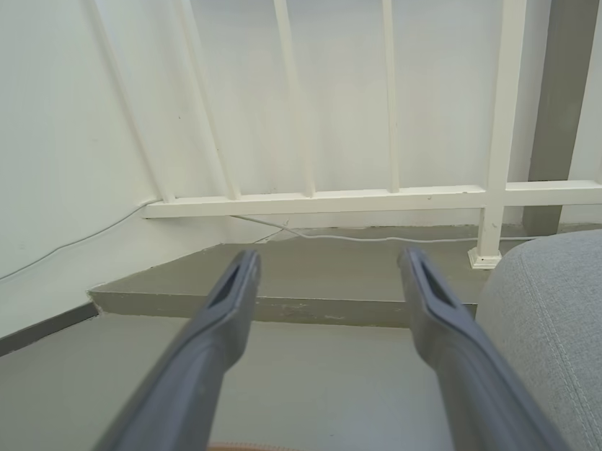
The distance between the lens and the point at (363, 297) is 75.6 centimeters.
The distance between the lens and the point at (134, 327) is 91.4 centimeters.
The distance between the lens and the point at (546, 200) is 68.8 centimeters.
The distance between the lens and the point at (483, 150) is 90.2 centimeters.
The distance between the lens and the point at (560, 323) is 30.4 centimeters.
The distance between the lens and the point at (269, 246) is 104.5 centimeters.
